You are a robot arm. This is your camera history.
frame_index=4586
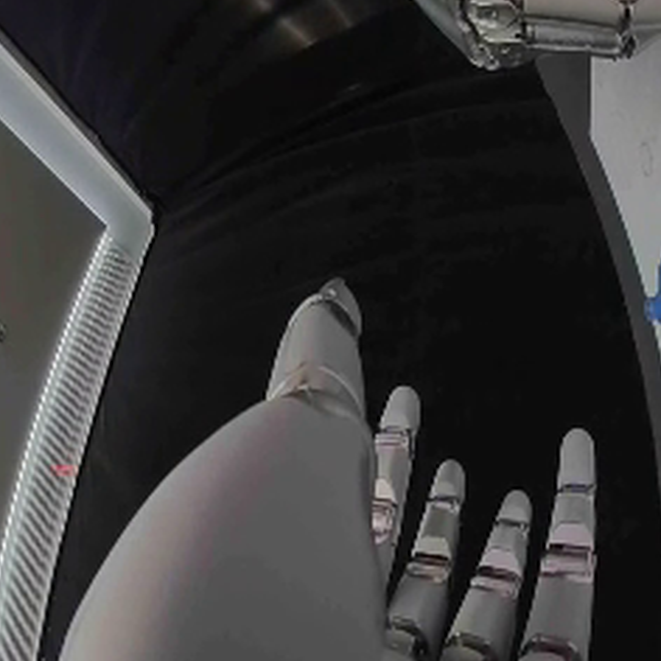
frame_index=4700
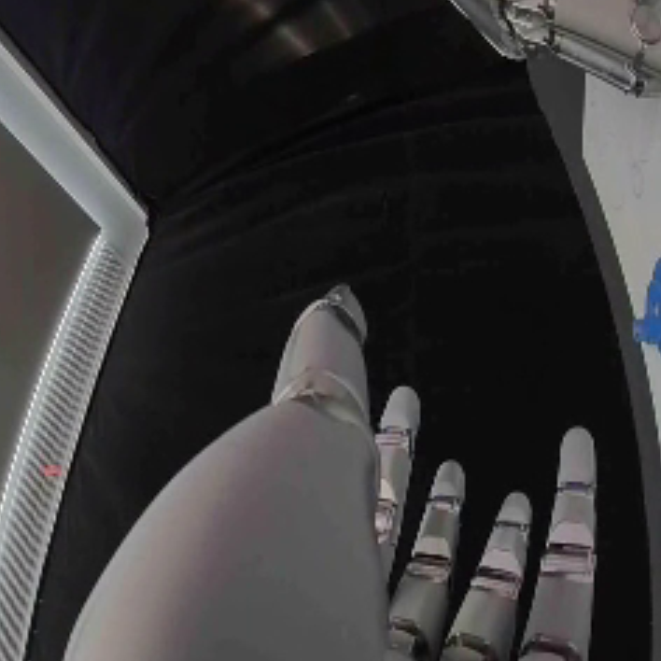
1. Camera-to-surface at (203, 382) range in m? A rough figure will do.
about 1.1 m
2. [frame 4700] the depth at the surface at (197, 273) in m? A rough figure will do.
about 1.4 m
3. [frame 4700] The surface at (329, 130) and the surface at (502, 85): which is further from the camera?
the surface at (329, 130)
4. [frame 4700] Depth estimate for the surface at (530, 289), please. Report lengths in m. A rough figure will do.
about 0.7 m
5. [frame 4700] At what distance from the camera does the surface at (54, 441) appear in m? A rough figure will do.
about 1.2 m
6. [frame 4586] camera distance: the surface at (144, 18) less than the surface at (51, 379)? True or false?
true
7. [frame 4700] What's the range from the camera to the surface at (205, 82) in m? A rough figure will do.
about 1.3 m
